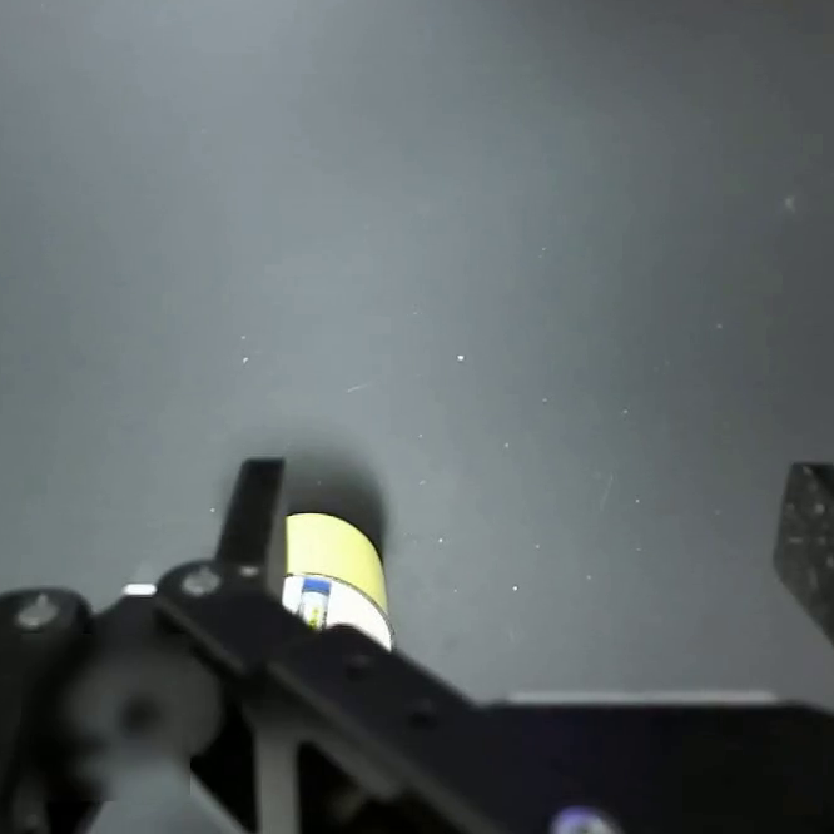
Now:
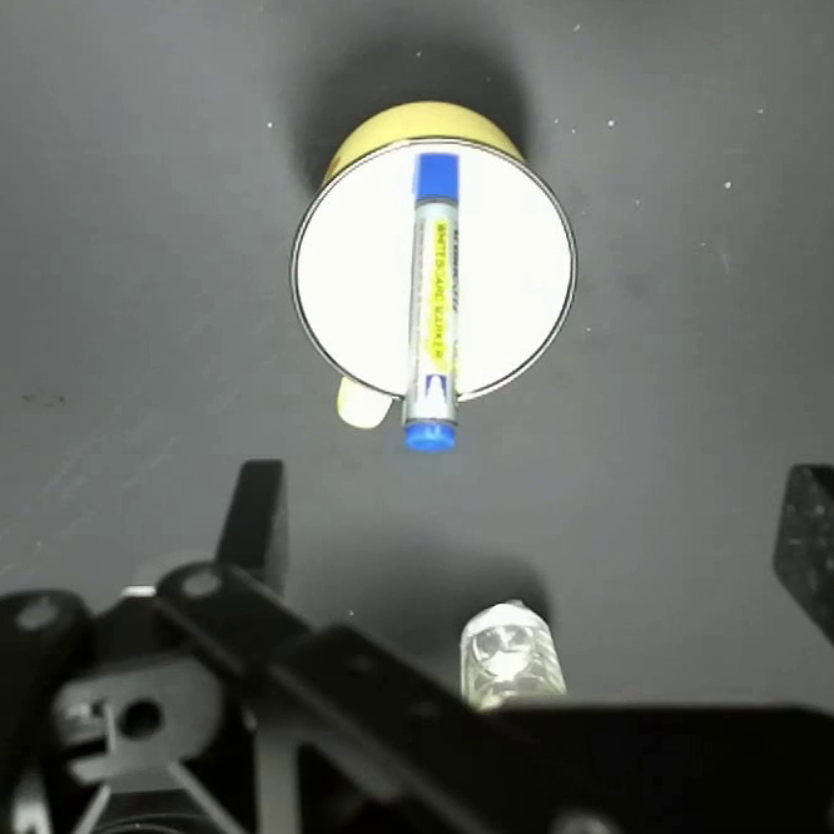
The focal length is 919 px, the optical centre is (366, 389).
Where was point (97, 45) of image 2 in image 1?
[106, 445]
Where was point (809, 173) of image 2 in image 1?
[568, 588]
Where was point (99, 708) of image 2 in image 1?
on the gripper
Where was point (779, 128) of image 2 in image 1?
[549, 558]
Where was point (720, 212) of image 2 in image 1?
[509, 604]
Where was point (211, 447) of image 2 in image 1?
hidden
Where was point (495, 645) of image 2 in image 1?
out of view
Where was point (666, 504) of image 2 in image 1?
hidden
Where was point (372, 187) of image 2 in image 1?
hidden
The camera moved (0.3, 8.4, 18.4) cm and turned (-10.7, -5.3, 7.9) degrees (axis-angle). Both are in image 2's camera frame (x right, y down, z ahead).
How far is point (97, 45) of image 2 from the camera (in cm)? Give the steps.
In image 1: (106, 445)
Lens distortion: small
Corrected for the turn = (106, 445) rotated by (10.7, 5.3, -7.9) degrees = (193, 303)
Parallax in y = 303 - 45 = 258 px
Pixels from centre = 303 - 389 = -86 px
Depth = (focal length * move down - pixels from centre * move ahead) / parallax = (919 * 8.4 - (-86) * 18.4) / 258 = (7719.6 - (-1582.4)) / 258 = 9302 / 258 = 36.1 cm
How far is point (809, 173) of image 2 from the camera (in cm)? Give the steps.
In image 1: (568, 588)
Lens distortion: small
Corrected for the turn = (568, 588) rotated by (10.7, 5.3, -7.9) degrees = (668, 381)
Parallax in y = 381 - 173 = 208 px
Pixels from centre = 381 - 389 = -8 px
Depth = (focal length * move down - pixels from centre * move ahead) / parallax = (919 * 8.4 - (-8) * 18.4) / 208 = (7719.6 - (-147.2)) / 208 = 7866.8 / 208 = 37.8 cm
